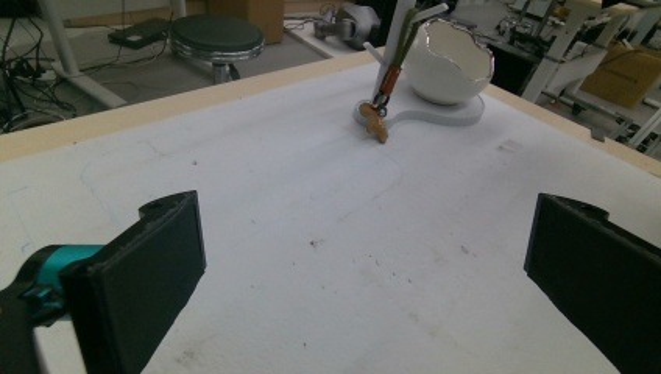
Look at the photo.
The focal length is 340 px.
Is it the point at (465, 111) or point (632, 248) that's closer to the camera? The nearer one is point (632, 248).
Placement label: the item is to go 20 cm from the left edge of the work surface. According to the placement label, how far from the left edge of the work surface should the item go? 20 cm
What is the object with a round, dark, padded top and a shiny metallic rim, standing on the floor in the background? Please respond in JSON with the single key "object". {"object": "stool"}
Distance of point (537, 77) relative to point (268, 307)? About 2314 mm apart.
distance point (632, 248) and the point at (465, 111) roughly 502 mm
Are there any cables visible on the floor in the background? Yes, there are.
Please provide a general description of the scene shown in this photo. Two dark gripper jaws extend over a mostly empty white work surface with scattered specks and faint marks. Near the far edge stand a white, jagged-rimmed vessel on a pale base and a small brown item with an orange and green part above it. Behind the surface is a cluttered room with a round stool, cables and cardboard boxes.
